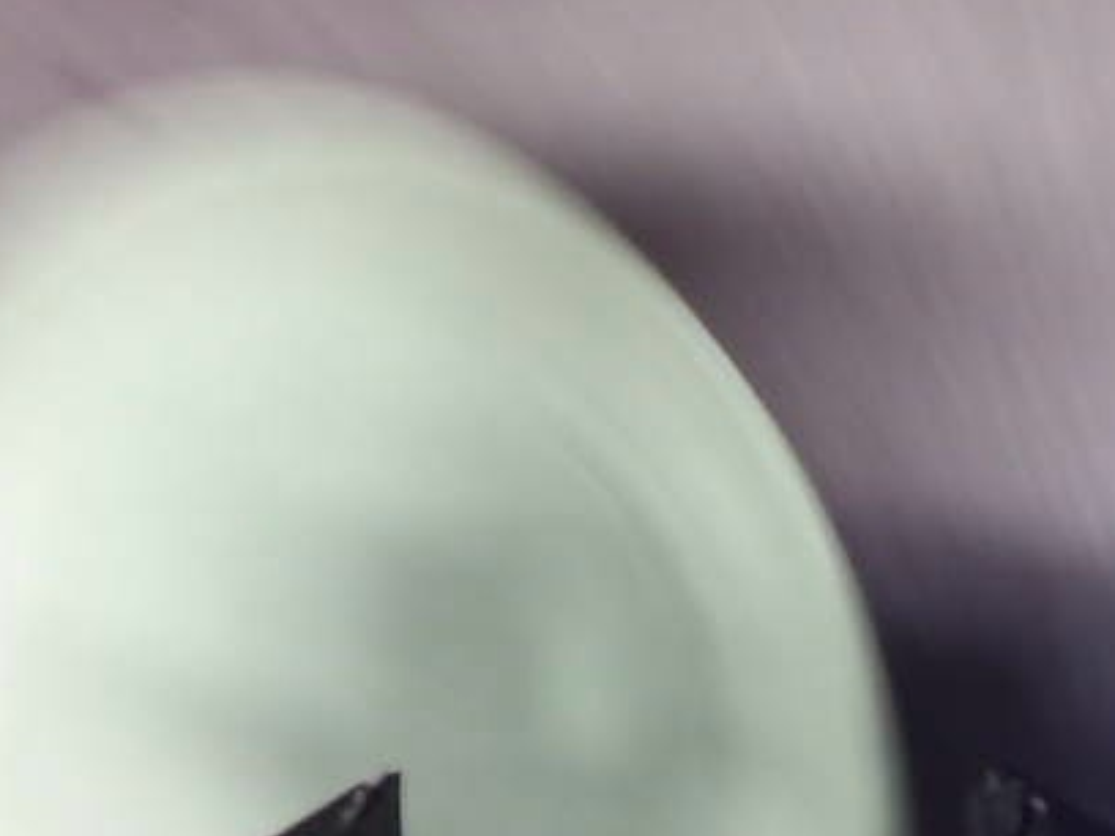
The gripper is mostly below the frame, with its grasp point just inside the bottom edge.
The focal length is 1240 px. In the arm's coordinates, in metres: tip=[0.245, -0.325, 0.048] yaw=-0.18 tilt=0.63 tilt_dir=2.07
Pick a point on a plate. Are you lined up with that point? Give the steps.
Plate: pixel (209, 504)
Spot straight below the gripper: (804, 789)
Error right in the image ≈ -0.101 m
Error up in the image ≈ 0.046 m
Image right, in the arm's axes = (cos(yaw), sin(yaw)) = (cos(-0.18), sin(-0.18)) = (0.984, -0.179)
Image up, in the arm's axes = (-sin(yaw), cos(yaw)) = (0.179, 0.984)
Move = error right × image right + error up × image up = -0.101 × (0.984, -0.179) + 0.046 × (0.179, 0.984) = (-0.091, 0.063) m
Goal = tip + move = (0.245, -0.325) + (-0.091, 0.063) = (0.154, -0.262) m
Length of the move = √((-0.091)² + 0.063²) = 0.111 m
Lined up (within 0.02 m)? 0.111 ≥ 0.02, so no
